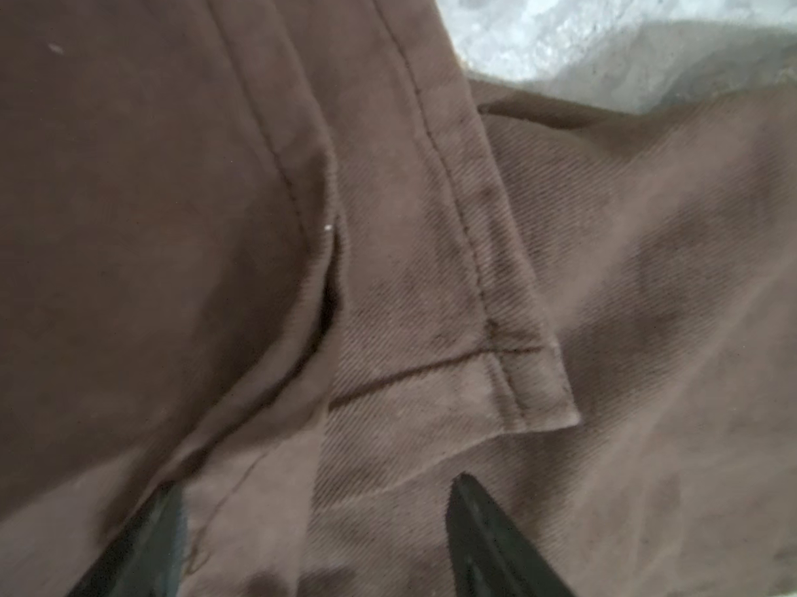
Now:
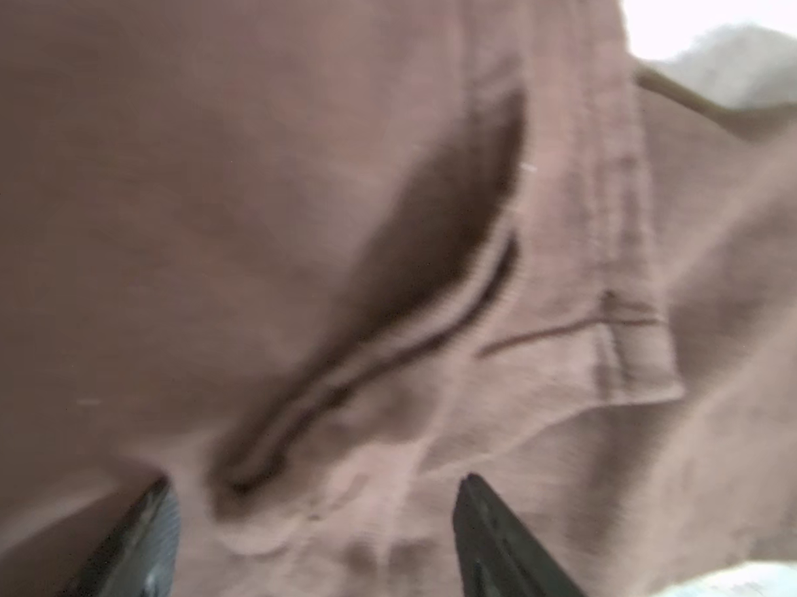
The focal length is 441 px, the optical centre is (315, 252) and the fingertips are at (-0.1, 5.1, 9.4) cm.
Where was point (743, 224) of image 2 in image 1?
[650, 235]
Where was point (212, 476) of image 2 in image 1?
[100, 535]
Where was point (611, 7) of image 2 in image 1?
[439, 53]
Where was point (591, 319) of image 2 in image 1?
[478, 349]
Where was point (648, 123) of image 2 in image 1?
[501, 154]
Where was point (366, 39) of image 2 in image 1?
[157, 140]
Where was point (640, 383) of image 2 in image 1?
[534, 412]
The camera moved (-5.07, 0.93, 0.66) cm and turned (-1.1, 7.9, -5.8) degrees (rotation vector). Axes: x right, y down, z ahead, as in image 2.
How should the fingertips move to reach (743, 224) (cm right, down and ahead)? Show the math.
Match in image 1: (650, 235)
Lens distortion: small
Corrected for the turn = (650, 235) rotated by (1.1, -7.9, 5.8) degrees = (563, 256)
Shift in x = 563 - 743 = -180 px
Pixels from centre = 563 - 315 = 248 px
Depth = (focal length * move right - pixels from centre * move ahead) / shift = (441 * (-5.07) - 248 * 0.66) / (-180) = (-2235.87 - 163.68) / (-180) = -2399.55 / (-180) = 13.3 cm
Right of the camera = (x - centre x) * depth / focal length = (743 - 315) * 13.3 / 441 = 12.9 cm
Down from the camera = (y - centre y) * depth / focal length = (224 - 252) * 13.3 / 441 = -0.8 cm
Offset = (right, down, depth) - fingertips = (12.9, -0.8, 13.3) - (-0.1, 5.1, 9.4) = (13.0, -5.9, 3.9) cm
Between the fingers? no
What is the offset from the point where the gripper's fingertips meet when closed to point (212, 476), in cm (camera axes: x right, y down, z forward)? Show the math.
Match in image 1: (100, 535)
Lens distortion: small
Corrected for the turn = (100, 535) rotated by (1.1, -7.9, 5.8) degrees = (-8, 519)
Shift in x = -8 - 212 = -220 px
Pixels from centre = -8 - 315 = -323 px
Depth = (focal length * move right - pixels from centre * move ahead) / shift = (441 * (-5.07) - (-323) * 0.66) / (-220) = (-2235.87 - (-213.18)) / (-220) = -2022.69 / (-220) = 9.2 cm
Right of the camera: about -2.1 cm
Down from the camera: about 4.4 cm
Offset = (right, down, depth) - fingertips = (-2.1, 4.4, 9.2) - (-0.1, 5.1, 9.4) = (-2.0, -0.7, -0.2) cm
Between the fingers? maybe
